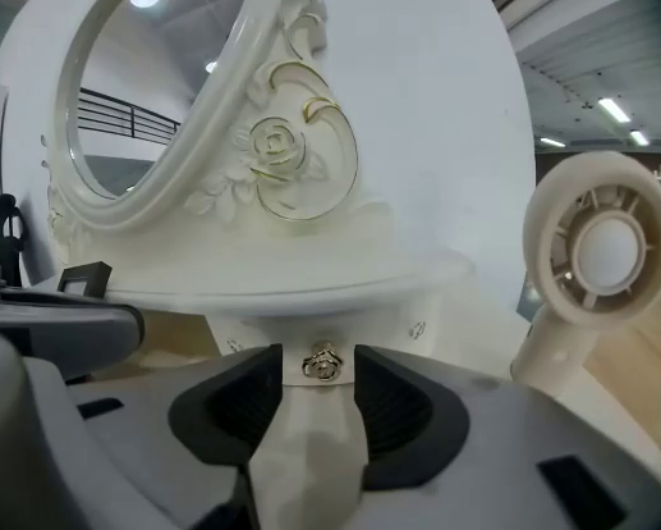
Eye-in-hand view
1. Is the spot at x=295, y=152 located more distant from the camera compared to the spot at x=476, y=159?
No
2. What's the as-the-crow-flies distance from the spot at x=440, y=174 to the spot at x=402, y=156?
2.3 in
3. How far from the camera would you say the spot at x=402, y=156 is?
7.9 in
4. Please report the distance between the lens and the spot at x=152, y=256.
8.5 in
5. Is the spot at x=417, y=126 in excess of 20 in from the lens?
No
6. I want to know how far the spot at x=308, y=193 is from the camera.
7.7 in
